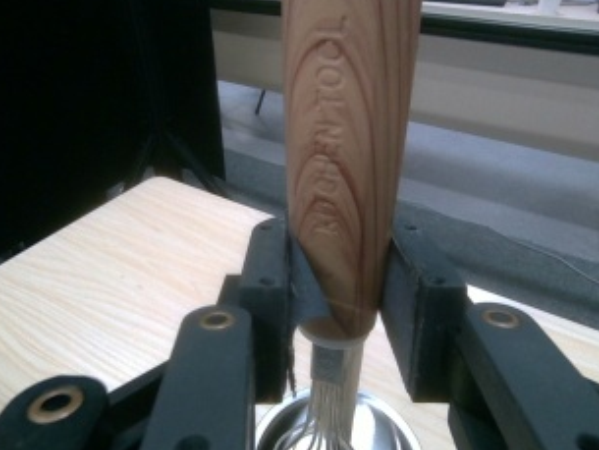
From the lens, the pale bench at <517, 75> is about 4.7 ft away.
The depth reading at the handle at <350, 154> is 0.3 ft.
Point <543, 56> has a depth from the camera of 4.5 ft.
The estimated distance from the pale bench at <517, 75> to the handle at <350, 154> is 5.3 ft.
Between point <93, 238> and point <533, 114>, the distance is 4.9 ft.
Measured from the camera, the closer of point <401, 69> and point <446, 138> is point <401, 69>.
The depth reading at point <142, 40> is 4.3 ft.
